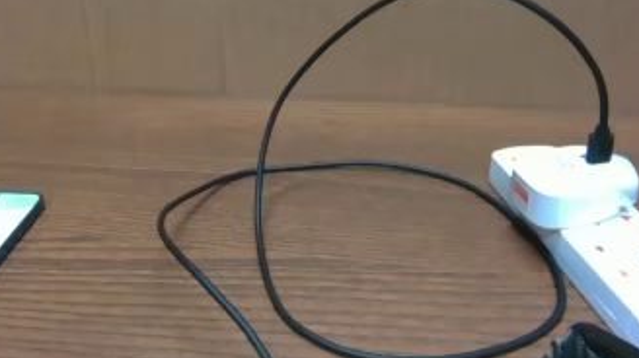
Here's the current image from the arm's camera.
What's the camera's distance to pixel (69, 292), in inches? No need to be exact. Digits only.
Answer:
15
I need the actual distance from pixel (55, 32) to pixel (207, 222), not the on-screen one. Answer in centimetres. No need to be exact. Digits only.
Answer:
33
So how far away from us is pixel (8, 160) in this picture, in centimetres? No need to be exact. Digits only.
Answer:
52
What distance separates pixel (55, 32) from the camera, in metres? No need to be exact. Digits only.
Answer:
0.63
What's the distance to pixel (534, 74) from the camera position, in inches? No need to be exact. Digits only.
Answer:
24
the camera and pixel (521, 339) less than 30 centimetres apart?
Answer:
No
